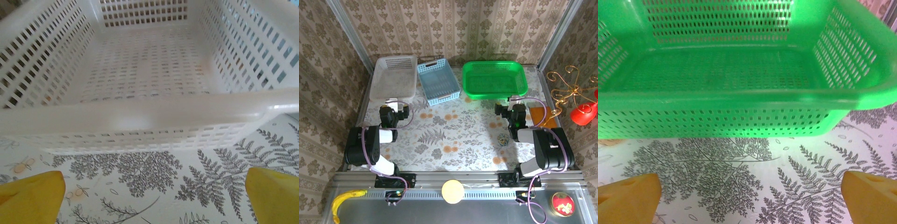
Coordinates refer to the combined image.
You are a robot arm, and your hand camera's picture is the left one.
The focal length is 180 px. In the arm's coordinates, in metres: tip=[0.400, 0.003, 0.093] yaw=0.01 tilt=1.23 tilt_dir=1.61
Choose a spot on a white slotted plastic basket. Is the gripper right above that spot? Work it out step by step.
White slotted plastic basket: at (140, 112)
Going straight down, the gripper lands at: (163, 219)
Error right in the picture ≈ -0.004 m
Error up in the picture ≈ 0.022 m
Picture right, in the arm's axes = (cos(yaw), sin(yaw)) = (cos(0.01), sin(0.01)) = (1.000, 0.010)
Picture up, in the arm's axes = (-sin(yaw), cos(yaw)) = (-0.010, 1.000)
Move = error right * picture right + error up * picture up = -0.004 * (1.000, 0.010) + 0.022 * (-0.010, 1.000) = (-0.004, 0.022) m
Target = tip + move = (0.400, 0.003) + (-0.004, 0.022) = (0.396, 0.025) m
Length of the move = sqrt((-0.004)^2 + 0.022^2) = 0.022 m
Lined up (within 0.02 m)? 0.022 >= 0.02, so no
